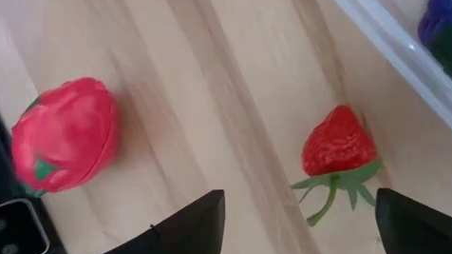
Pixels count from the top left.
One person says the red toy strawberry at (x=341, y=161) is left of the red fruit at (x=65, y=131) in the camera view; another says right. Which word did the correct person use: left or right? right
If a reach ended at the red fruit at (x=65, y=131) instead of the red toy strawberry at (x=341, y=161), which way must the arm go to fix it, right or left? right
